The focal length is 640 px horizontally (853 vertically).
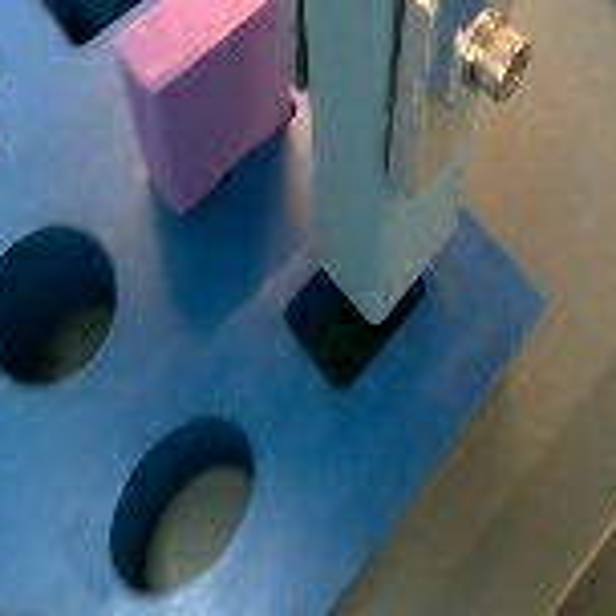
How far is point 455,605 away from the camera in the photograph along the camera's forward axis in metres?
0.229

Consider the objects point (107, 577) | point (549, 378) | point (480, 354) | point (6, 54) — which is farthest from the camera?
point (549, 378)

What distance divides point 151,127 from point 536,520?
0.568 ft

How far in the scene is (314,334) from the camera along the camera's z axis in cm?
24.6

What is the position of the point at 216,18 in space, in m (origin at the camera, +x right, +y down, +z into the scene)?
(-0.027, -0.063, 0.181)

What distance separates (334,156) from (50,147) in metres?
0.115

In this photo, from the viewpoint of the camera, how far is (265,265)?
0.699 ft

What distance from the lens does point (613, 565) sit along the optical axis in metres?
0.226

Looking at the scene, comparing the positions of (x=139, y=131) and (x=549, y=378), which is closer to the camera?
(x=139, y=131)

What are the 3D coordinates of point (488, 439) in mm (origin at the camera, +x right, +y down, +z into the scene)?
(70, 38, 248)

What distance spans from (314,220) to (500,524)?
0.110 m

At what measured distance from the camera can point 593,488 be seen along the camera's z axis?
9.58 inches

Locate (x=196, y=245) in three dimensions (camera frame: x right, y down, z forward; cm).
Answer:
(-3.7, -1.6, 21.5)

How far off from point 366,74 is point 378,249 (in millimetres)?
50

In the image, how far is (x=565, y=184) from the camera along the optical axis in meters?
0.286

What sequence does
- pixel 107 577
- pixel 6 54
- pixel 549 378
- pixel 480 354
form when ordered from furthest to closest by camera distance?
pixel 549 378, pixel 6 54, pixel 480 354, pixel 107 577

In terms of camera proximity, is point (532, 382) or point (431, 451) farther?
point (532, 382)

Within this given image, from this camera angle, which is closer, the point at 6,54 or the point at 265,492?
the point at 265,492

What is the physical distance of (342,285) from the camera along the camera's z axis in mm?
202

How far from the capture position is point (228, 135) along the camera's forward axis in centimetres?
20.9

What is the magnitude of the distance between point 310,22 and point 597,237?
191 mm

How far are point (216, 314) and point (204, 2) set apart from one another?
7.3 cm

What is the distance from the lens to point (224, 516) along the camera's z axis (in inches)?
9.25
